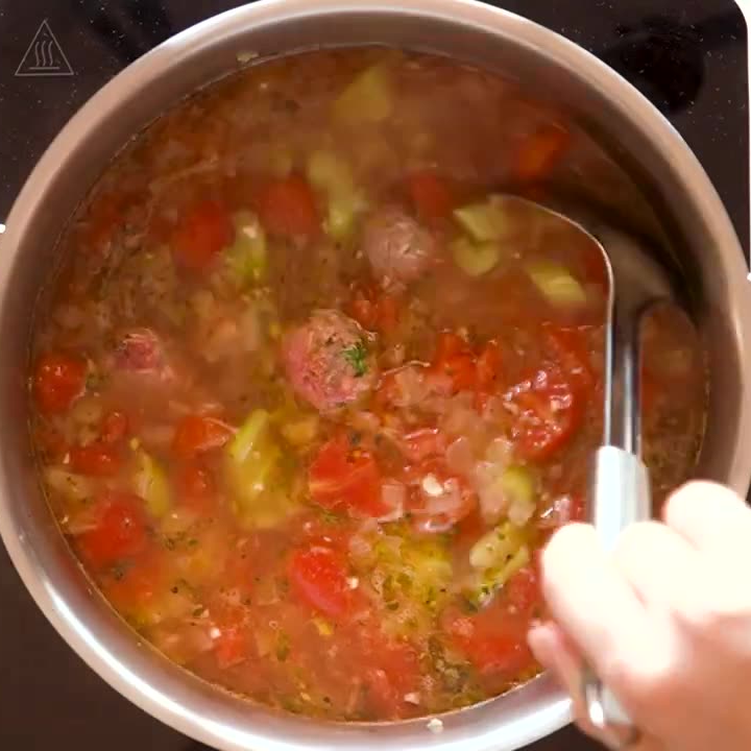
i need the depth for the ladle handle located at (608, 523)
Approximately 378 mm.

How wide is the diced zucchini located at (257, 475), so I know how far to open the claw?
About 19 mm, judging by the image.

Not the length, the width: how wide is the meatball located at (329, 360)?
Around 29 mm, I'd say.

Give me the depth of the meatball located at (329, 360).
472 mm, roughly.

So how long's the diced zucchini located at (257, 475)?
About 37 mm.

